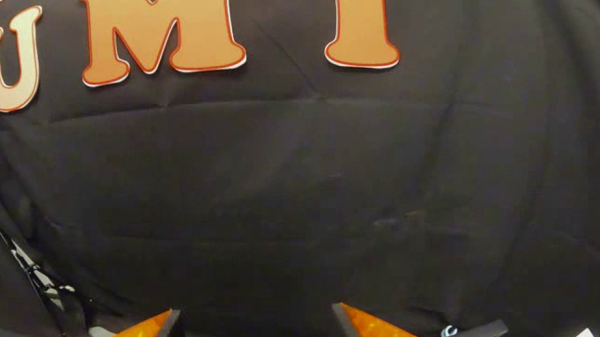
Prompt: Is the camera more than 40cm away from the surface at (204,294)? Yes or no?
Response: Yes

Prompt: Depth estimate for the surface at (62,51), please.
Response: Approximately 50.5cm

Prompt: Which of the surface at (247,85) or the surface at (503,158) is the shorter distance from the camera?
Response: The surface at (247,85)

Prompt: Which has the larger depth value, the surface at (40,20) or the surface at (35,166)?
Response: The surface at (35,166)

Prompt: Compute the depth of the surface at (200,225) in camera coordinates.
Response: Approximately 71.7cm

